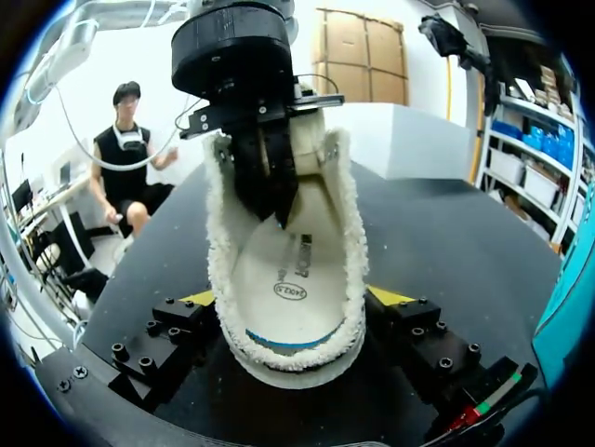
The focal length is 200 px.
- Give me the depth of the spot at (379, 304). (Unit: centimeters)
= 9
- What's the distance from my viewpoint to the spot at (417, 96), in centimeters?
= 114
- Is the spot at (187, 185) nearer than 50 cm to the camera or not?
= Yes
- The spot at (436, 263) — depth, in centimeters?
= 14
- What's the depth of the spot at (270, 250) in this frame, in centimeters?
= 13
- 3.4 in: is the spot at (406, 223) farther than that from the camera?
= Yes
